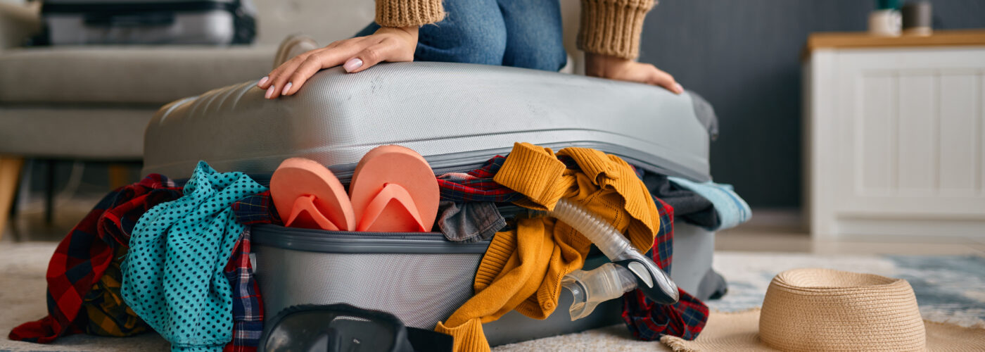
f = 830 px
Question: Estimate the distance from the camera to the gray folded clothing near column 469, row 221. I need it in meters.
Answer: 0.954

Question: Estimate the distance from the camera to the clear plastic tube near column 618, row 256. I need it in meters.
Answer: 0.971

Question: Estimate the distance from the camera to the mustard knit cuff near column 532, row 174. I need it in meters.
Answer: 0.929

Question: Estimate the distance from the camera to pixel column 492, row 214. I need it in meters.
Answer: 0.953

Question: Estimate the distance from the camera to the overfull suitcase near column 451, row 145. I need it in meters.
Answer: 0.989

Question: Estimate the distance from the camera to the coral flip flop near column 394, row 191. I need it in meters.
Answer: 0.886

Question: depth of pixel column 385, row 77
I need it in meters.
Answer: 0.954

